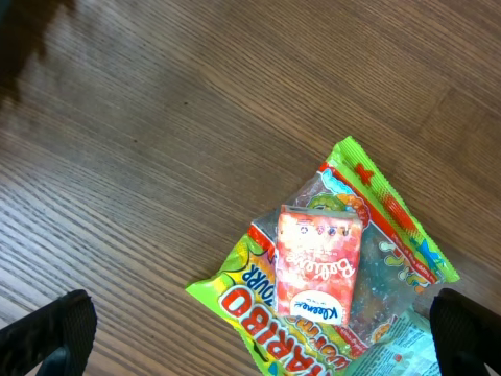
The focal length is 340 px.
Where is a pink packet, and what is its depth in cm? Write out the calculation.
Pixel: (318, 233)
Endpoints: (311, 320), (321, 210)
Span in the image = √((321 − 311)² + (320 − 210)²) = 110 px
Physical span ≈ 7.3 cm
Distance = focal length × physical span / span in the image = 340 × 7.3 / 110 = 22.6 cm
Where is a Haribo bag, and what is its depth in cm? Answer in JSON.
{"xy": [297, 346], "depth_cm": 24.9}
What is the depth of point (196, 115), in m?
0.246
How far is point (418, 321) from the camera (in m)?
0.258
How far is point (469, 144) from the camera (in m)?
0.264
